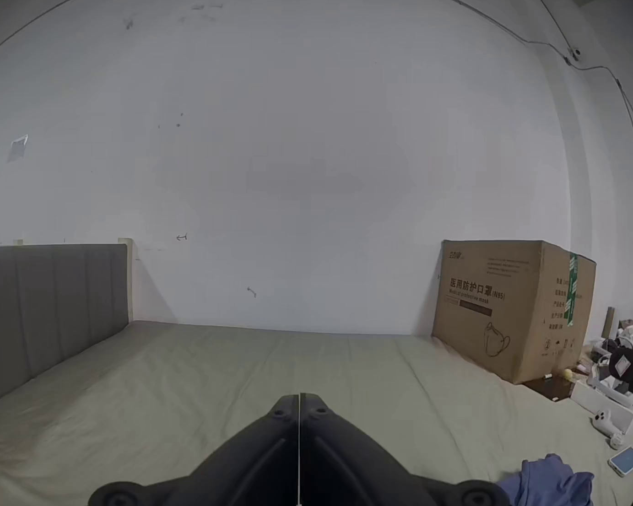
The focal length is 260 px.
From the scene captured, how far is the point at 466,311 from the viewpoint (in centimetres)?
101.9

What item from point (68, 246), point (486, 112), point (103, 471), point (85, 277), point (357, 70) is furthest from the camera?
point (486, 112)

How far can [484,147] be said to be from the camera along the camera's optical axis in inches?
51.55

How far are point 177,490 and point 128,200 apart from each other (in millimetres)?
1331

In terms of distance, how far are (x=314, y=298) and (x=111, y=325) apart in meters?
0.890

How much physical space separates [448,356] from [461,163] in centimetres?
102.6

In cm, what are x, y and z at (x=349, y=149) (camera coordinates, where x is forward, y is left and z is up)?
(118.0, -16.1, 49.1)

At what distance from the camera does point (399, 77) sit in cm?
122.3

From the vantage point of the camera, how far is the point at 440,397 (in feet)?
1.933

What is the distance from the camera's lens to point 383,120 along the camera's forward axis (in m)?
1.207

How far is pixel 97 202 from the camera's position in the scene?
979mm

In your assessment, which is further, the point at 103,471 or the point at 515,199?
the point at 515,199

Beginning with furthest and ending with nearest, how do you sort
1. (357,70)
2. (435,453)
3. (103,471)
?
(357,70), (435,453), (103,471)

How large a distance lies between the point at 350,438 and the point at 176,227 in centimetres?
118.7

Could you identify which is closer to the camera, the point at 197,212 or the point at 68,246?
the point at 68,246

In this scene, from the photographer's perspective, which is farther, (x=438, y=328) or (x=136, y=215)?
(x=438, y=328)

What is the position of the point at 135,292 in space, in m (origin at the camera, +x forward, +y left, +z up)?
(1.017, 0.849, -0.160)

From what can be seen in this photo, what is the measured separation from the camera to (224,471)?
50 millimetres

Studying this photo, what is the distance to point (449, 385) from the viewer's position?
0.663m

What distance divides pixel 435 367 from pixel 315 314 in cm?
57.2

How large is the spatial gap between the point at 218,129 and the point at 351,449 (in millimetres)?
1289

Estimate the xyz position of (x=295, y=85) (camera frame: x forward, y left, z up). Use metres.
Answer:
(1.137, 0.085, 0.838)

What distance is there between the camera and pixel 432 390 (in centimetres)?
63.7
